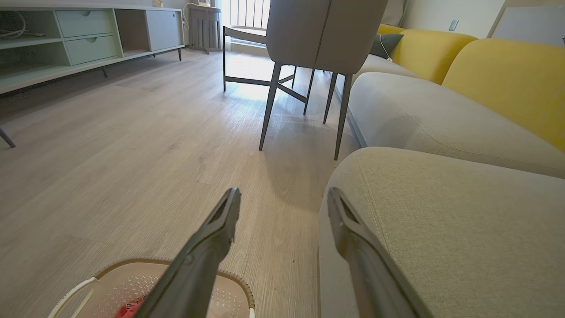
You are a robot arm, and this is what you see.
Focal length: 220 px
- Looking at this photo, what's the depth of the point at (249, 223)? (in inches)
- The point at (249, 223) sits about 28.3 inches away.
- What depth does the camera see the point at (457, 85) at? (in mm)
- Looks like 1427 millimeters.
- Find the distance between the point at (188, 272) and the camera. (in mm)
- Estimated at 65 millimeters.
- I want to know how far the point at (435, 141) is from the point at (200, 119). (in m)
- Approximately 1.203 meters.
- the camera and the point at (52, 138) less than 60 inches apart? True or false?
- True
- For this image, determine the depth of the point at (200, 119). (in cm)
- It's roughly 134.4 centimeters from the lens.
